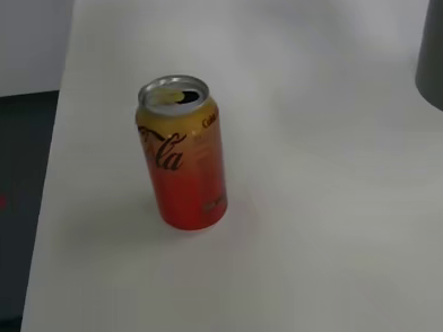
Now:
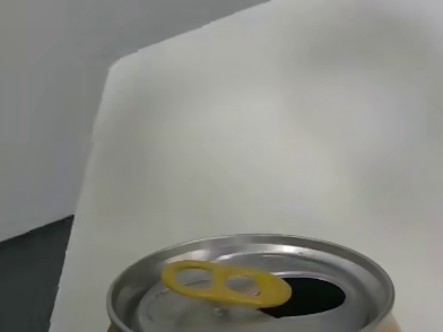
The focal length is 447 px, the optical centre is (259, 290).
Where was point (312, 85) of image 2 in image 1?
[259, 28]
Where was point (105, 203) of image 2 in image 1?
[89, 80]
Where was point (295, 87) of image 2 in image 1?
[246, 26]
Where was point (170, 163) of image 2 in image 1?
[143, 60]
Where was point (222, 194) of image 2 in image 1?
hidden
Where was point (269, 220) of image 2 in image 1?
hidden
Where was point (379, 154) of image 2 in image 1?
[294, 88]
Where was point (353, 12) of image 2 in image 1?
out of view
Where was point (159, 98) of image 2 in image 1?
[134, 5]
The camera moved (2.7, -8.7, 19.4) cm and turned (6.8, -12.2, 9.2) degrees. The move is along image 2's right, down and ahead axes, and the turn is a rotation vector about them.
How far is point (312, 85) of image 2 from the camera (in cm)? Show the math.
In image 1: (259, 28)
Lens distortion: small
Corrected for the turn = (259, 28) rotated by (-6.8, 12.2, -9.2) degrees = (316, 88)
Parallax in x = 316 − 312 = 4 px, too small to triangulate
Depth by eye ≈ 49.4 cm
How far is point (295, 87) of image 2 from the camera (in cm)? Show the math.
In image 1: (246, 26)
Lens distortion: small
Corrected for the turn = (246, 26) rotated by (-6.8, 12.2, -9.2) degrees = (304, 89)
Parallax in x = 304 − 295 = 9 px, too small to triangulate
Depth by eye ≈ 50.1 cm
